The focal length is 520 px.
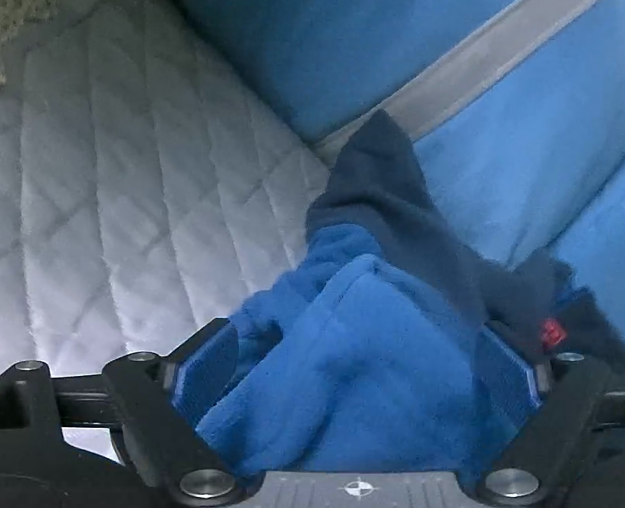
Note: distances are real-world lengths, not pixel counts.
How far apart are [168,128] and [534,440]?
29.6 cm

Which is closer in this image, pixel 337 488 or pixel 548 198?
pixel 337 488

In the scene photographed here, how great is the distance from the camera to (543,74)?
1.222 ft

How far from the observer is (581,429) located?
72mm

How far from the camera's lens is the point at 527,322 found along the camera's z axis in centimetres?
35.4

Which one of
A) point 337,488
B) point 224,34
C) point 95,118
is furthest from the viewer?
point 224,34

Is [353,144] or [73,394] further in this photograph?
[353,144]

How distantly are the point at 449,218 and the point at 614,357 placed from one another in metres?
0.209

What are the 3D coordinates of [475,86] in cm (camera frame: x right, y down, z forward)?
(12.5, -12.9, 37.3)

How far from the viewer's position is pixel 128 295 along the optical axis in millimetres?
237

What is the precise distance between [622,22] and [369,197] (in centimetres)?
29.4

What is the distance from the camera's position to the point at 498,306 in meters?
0.362

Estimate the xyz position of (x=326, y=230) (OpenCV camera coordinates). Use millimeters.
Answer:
(9, -14, 318)

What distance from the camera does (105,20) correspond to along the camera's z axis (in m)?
0.315

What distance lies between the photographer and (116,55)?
30.9 centimetres

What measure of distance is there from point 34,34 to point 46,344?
0.613 feet

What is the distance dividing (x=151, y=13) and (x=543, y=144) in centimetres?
33.5

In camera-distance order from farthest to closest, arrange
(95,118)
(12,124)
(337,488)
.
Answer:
(95,118) > (12,124) > (337,488)

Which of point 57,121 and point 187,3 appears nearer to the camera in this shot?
point 57,121

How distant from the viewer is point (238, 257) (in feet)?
1.013

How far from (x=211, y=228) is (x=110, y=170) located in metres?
0.070

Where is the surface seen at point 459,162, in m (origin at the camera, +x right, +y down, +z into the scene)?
(0.118, -0.073, 0.400)

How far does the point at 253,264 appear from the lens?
31.3 cm
